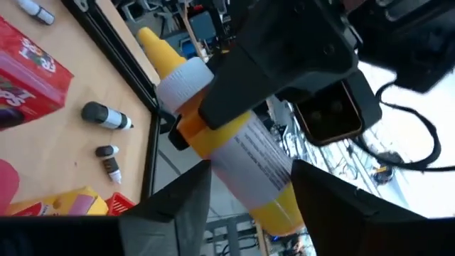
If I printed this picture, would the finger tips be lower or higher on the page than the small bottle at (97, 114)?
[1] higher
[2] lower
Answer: 2
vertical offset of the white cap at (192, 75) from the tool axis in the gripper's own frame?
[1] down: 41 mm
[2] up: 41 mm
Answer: 2
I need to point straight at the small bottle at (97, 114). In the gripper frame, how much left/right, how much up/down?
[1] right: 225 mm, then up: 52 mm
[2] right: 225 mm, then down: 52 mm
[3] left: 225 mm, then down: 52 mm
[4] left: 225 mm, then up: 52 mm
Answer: 3
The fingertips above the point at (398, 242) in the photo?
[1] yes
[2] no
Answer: 1
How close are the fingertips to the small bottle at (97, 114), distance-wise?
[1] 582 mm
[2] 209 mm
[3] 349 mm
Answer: 3
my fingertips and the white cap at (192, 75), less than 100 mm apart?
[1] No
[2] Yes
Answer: 2
